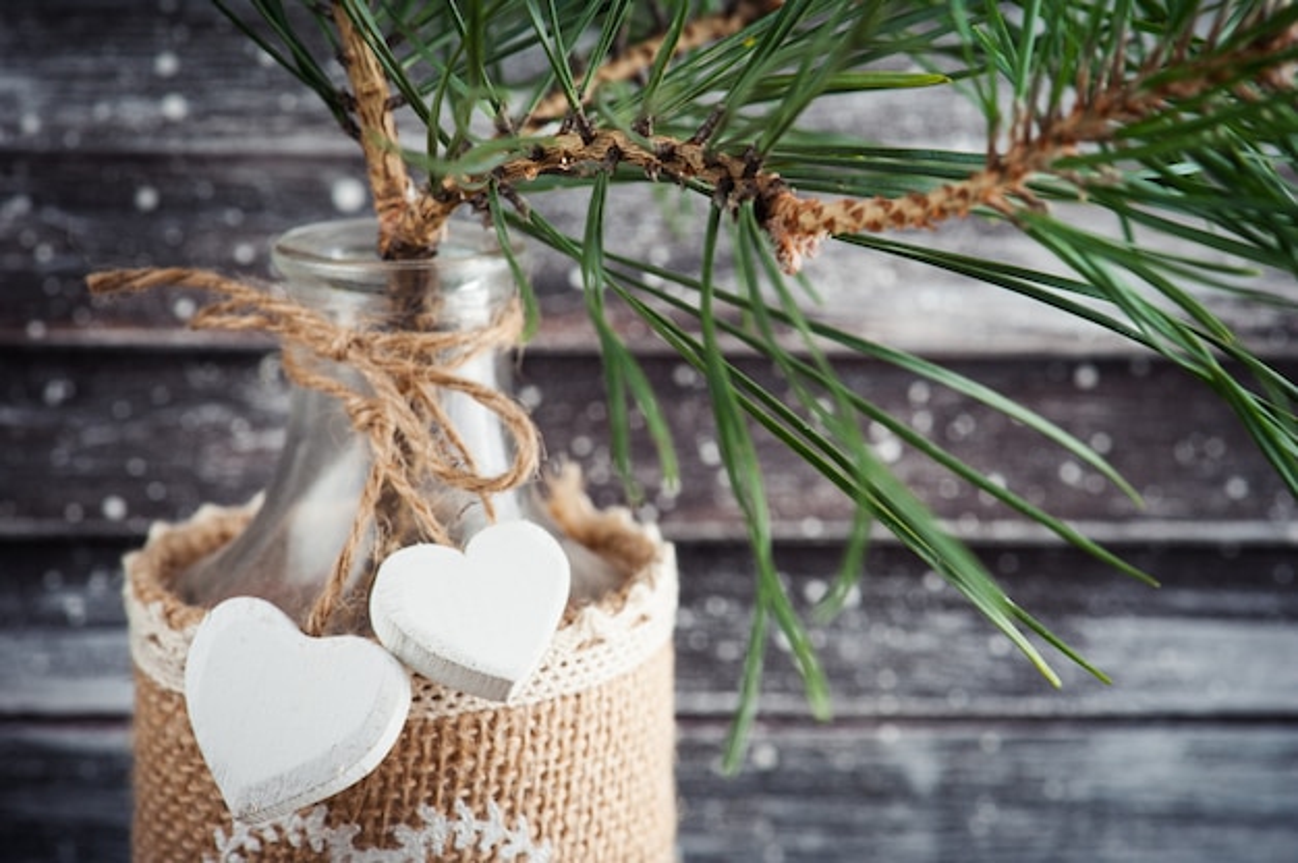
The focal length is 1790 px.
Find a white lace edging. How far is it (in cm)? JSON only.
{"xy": [558, 671], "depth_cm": 32.2}
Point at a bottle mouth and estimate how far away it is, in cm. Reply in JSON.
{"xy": [363, 256], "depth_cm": 34.7}
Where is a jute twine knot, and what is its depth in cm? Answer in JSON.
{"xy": [374, 405], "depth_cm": 32.1}
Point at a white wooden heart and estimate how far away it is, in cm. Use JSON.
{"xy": [289, 708], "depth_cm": 29.7}
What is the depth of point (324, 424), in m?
0.35
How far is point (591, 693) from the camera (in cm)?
32.8
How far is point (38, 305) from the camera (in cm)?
45.4
